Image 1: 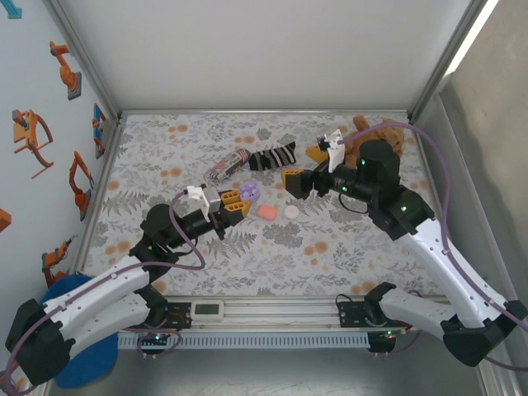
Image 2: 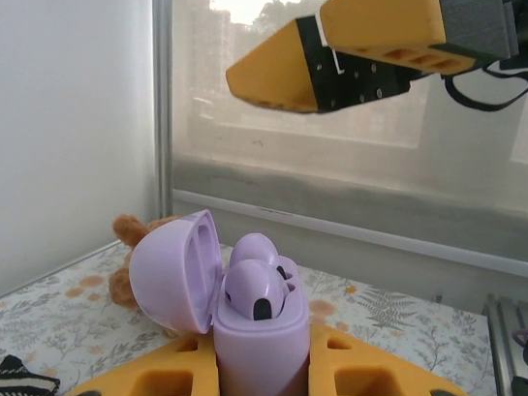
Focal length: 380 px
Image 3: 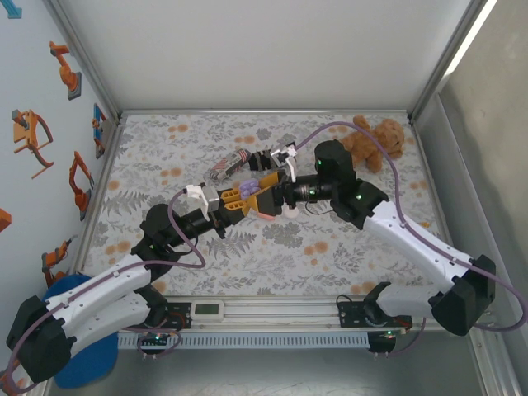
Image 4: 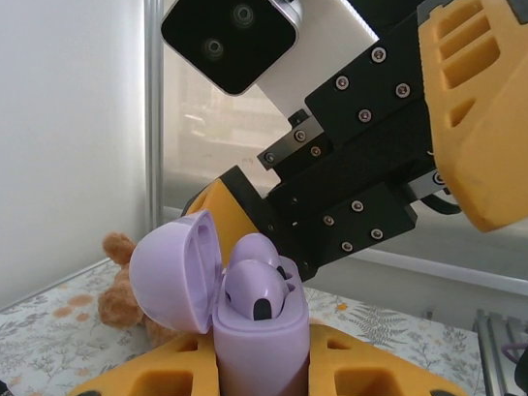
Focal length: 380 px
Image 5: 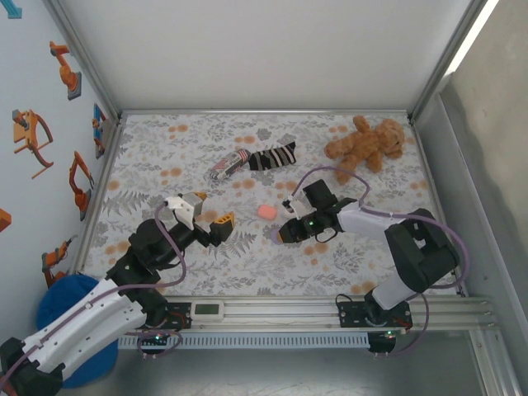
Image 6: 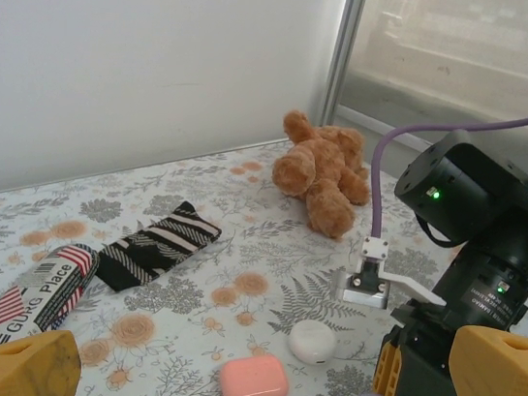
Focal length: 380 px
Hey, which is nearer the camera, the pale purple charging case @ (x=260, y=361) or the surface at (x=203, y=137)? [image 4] For the pale purple charging case @ (x=260, y=361) versus the surface at (x=203, y=137), closer to the camera is the pale purple charging case @ (x=260, y=361).
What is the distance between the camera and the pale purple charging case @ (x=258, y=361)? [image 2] Relative to the camera, the pale purple charging case @ (x=258, y=361) sits at a depth of 7.0 centimetres.
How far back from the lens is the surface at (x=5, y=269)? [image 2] Looking through the camera, the surface at (x=5, y=269) is about 65.1 centimetres away.
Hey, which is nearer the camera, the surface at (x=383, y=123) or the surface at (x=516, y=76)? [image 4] Comparing how far the surface at (x=383, y=123) and the surface at (x=516, y=76) are from the camera, the nearer is the surface at (x=516, y=76).
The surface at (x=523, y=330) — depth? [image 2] The depth of the surface at (x=523, y=330) is 60.1 centimetres.
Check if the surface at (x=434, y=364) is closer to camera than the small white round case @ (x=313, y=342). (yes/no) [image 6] yes
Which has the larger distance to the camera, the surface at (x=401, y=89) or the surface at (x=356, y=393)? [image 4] Of the surface at (x=401, y=89) and the surface at (x=356, y=393), the one farther from the camera is the surface at (x=401, y=89).
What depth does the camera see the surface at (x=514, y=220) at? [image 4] Seen from the camera, the surface at (x=514, y=220) lies at a depth of 6.4 centimetres.
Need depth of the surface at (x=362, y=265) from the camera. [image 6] The surface at (x=362, y=265) has a depth from the camera of 29.0 centimetres.
